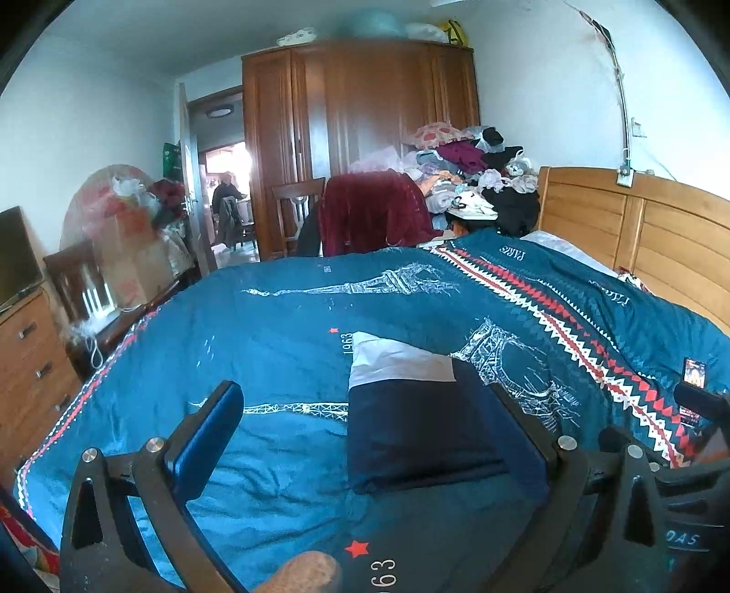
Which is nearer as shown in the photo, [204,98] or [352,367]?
[352,367]

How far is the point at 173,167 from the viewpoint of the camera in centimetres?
205.2

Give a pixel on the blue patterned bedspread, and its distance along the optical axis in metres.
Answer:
[283, 329], 0.771 metres

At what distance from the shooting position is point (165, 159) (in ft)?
6.626

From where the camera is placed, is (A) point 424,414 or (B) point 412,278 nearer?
(A) point 424,414

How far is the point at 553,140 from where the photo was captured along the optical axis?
114.4cm

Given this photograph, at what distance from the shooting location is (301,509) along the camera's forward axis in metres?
0.306

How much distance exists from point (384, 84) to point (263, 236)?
161.2cm

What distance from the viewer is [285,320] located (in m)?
0.814

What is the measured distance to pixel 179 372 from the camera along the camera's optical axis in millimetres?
568

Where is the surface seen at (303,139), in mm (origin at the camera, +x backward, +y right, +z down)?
(-1903, -469, -1301)

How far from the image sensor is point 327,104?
180.0cm

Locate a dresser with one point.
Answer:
(28,374)

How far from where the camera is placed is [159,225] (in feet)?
5.677

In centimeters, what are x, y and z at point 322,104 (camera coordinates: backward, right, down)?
(-179.5, -32.3, -158.6)

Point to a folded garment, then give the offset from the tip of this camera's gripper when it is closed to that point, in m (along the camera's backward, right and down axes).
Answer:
(411, 420), offset (-0.296, 0.079, 0.154)

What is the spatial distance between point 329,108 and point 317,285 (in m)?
1.654

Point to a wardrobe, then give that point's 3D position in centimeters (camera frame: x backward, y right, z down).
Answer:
(365, 137), at (-194.1, 1.9, -132.1)

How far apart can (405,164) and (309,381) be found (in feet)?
5.530

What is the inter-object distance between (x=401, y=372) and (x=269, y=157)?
2.068m

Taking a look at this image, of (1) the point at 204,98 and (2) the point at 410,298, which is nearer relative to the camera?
(2) the point at 410,298
